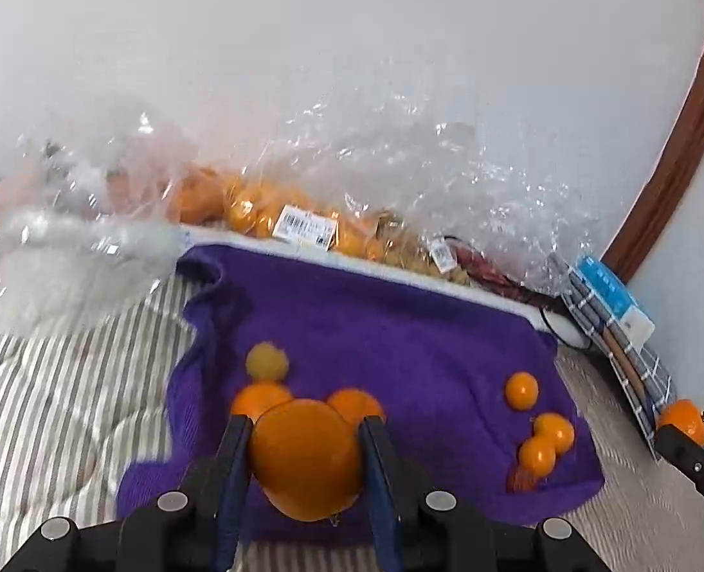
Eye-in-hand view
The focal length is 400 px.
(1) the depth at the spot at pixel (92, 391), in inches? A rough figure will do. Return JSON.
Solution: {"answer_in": 8}
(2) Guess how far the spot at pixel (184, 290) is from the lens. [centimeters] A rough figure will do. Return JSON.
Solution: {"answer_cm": 30}
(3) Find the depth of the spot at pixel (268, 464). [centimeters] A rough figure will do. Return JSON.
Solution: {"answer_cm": 9}
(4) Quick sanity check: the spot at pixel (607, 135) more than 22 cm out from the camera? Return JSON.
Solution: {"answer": true}
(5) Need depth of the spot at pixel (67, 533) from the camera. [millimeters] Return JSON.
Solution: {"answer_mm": 51}
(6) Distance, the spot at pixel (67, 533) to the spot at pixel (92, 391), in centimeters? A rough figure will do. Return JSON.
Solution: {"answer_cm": 18}
